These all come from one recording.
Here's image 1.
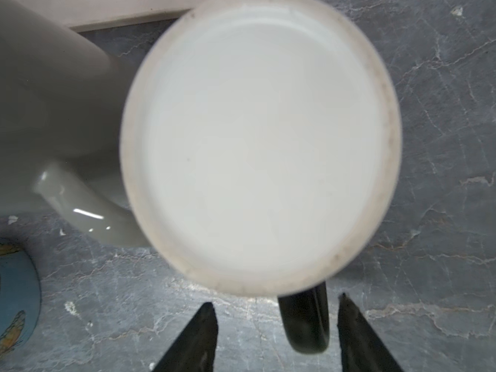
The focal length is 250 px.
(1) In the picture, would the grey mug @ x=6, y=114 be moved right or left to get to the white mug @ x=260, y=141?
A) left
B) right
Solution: B
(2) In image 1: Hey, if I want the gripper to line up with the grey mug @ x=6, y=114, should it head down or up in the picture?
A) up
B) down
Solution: A
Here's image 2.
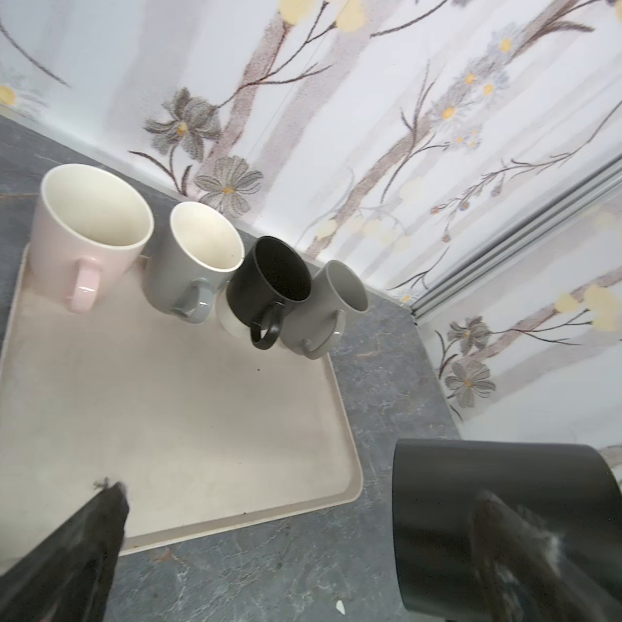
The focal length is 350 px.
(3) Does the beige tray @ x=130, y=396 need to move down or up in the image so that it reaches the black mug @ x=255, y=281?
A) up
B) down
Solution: A
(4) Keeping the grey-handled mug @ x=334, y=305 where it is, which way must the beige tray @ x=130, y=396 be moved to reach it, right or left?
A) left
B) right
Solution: B
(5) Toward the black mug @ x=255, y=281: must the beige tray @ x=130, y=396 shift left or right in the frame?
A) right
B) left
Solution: A
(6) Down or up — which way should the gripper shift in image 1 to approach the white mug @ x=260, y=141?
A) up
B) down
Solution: A
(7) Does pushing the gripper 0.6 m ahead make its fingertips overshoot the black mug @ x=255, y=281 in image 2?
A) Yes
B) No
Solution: A
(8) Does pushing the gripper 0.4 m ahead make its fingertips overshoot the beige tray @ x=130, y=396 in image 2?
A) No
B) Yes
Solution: B
